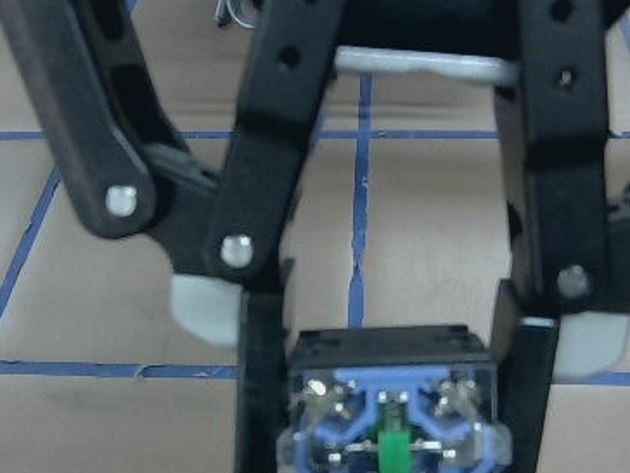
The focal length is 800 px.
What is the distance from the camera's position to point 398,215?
1.894ft

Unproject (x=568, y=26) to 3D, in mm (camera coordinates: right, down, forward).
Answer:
(34, -28, 108)

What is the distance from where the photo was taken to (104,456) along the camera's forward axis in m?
0.446

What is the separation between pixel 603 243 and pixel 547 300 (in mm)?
12

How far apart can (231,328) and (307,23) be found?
0.050 metres

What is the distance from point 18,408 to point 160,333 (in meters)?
0.094

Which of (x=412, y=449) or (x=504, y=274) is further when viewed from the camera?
(x=504, y=274)

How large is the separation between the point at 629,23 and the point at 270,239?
72.1 centimetres

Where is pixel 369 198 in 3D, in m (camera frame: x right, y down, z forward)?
(0.040, -0.028, 0.593)

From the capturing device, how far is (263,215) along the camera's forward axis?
12.3 centimetres

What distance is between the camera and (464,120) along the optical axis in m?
0.656

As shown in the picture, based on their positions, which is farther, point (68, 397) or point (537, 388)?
point (68, 397)

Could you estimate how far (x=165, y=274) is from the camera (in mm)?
546

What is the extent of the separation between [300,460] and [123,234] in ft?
0.147

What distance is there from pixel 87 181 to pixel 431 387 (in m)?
0.062

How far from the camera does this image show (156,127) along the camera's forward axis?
13.5 centimetres

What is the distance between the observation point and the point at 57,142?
0.402ft

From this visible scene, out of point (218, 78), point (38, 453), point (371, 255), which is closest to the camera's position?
point (38, 453)

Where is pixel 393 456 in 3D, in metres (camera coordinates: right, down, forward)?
(0.012, 0.034, 0.120)

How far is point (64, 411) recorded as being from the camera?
469mm

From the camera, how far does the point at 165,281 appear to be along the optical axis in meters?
0.540

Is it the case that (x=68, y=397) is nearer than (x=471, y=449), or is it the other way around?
(x=471, y=449)

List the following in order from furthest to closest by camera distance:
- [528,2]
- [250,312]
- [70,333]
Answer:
[70,333], [250,312], [528,2]
